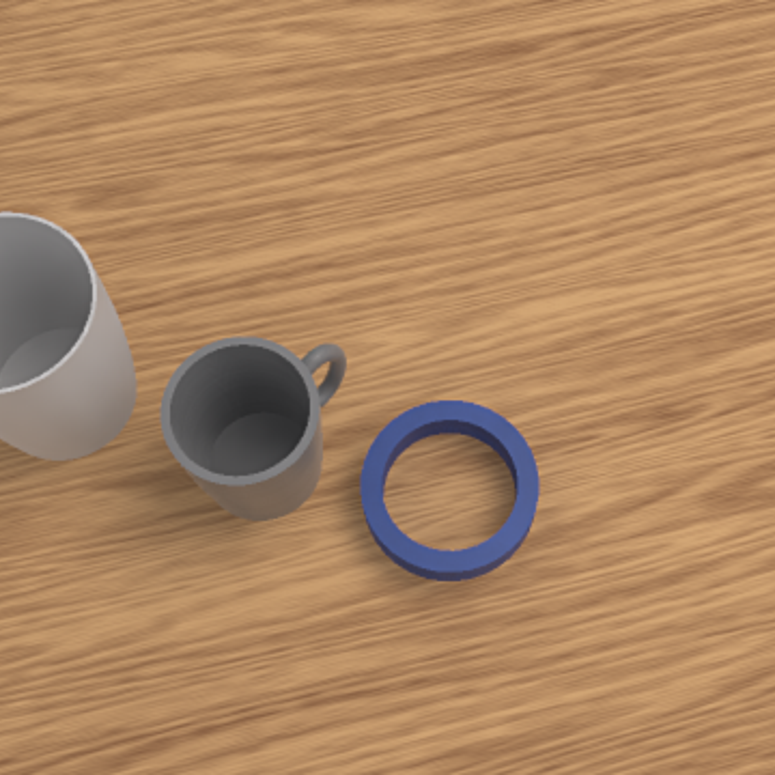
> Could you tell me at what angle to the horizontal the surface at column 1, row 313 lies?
85 degrees
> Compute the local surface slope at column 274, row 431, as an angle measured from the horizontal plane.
0 degrees
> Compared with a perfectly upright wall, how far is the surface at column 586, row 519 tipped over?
90 degrees
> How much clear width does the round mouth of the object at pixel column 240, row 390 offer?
72 millimeters
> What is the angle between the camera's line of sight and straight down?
21 degrees
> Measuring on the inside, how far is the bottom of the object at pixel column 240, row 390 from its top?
89 millimeters
